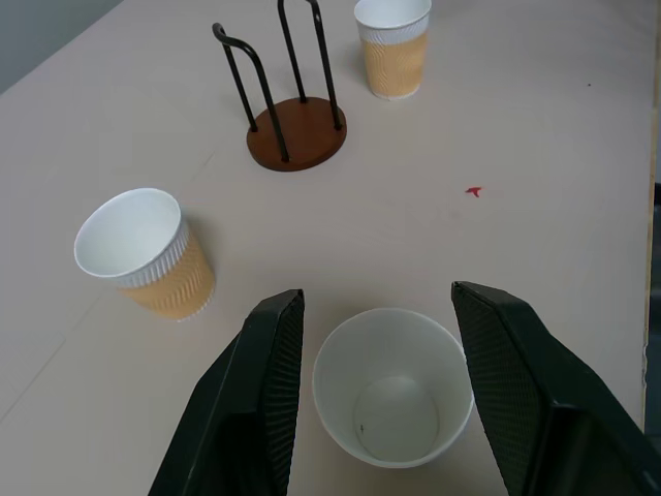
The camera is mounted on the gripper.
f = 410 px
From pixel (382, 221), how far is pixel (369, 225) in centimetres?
1.2 cm.
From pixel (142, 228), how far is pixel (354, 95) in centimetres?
26.1 cm.
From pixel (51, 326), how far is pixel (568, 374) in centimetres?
37.0 cm.
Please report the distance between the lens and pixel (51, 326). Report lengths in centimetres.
32.2 cm.
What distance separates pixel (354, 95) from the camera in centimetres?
42.7 cm.
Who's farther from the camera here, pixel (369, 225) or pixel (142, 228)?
Pixel (369, 225).
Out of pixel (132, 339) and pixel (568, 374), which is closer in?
Pixel (568, 374).
